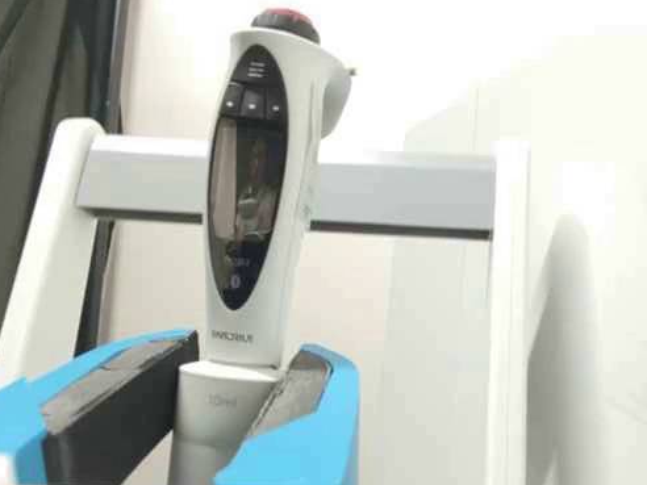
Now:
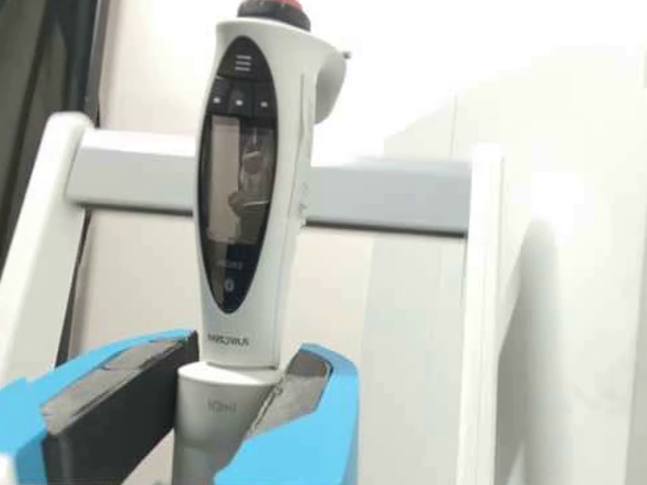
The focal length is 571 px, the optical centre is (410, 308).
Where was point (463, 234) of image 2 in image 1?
[488, 232]
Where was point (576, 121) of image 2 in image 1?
[609, 109]
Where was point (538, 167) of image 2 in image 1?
[568, 159]
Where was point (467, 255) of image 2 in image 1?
[492, 254]
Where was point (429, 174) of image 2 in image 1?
[451, 169]
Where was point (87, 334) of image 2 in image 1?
[114, 335]
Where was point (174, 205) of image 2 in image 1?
[184, 208]
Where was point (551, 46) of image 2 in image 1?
[580, 29]
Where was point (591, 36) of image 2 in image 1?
[624, 16]
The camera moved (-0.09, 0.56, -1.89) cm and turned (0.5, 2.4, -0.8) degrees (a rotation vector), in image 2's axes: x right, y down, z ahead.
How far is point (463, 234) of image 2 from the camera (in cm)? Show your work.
In image 1: (488, 232)
Lens distortion: small
With the camera's turn undone = (488, 232) rotated by (-0.5, -2.4, 0.8) degrees = (465, 238)
Parallax in y = 238 - 234 = 4 px, too small to triangulate
Depth ≈ 35.7 cm
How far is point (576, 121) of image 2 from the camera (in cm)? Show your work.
In image 1: (609, 109)
Lens distortion: small
With the camera's turn undone = (609, 109) rotated by (-0.5, -2.4, 0.8) degrees = (585, 120)
Parallax in x = 585 - 576 = 9 px, too small to triangulate
Depth ≈ 36.6 cm
